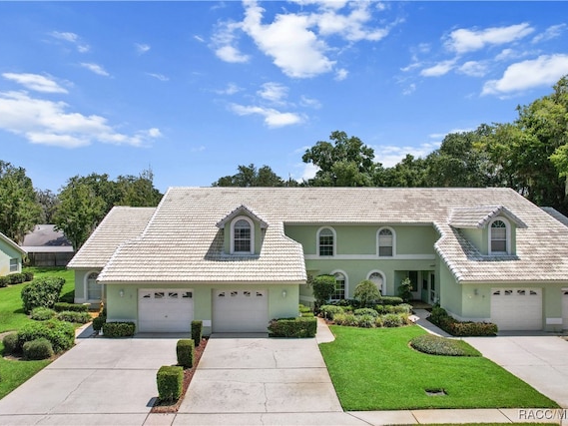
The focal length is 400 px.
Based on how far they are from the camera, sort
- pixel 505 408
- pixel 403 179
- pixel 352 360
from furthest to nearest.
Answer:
pixel 403 179, pixel 352 360, pixel 505 408

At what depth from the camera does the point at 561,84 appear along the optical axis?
31.2 metres

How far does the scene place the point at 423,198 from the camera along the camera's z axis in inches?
1021

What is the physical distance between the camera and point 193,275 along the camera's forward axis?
59.8ft

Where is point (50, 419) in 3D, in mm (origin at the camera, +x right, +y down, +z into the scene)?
(-6249, 5527, 10509)

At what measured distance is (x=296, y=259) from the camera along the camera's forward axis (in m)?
19.5

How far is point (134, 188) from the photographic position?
1847 inches

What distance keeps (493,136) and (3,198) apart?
48.1m

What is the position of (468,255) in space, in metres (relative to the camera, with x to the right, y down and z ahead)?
(9.33, 2.17, 20.50)

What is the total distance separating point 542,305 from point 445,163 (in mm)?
30586

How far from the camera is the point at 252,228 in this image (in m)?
20.1

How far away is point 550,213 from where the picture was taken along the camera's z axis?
981 inches

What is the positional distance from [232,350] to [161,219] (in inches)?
375

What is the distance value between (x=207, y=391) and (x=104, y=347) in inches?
259

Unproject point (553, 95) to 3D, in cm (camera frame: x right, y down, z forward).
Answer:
(2099, -918, 3178)

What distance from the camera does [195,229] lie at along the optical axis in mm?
21665

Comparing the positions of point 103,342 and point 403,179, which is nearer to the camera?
point 103,342

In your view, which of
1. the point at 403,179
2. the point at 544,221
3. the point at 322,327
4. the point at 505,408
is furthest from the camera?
the point at 403,179

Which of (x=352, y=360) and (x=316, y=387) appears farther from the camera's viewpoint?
(x=352, y=360)

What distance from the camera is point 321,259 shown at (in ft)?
77.8

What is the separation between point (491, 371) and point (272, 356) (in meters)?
7.74

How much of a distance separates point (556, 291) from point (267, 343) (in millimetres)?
13929

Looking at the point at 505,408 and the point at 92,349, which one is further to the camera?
the point at 92,349
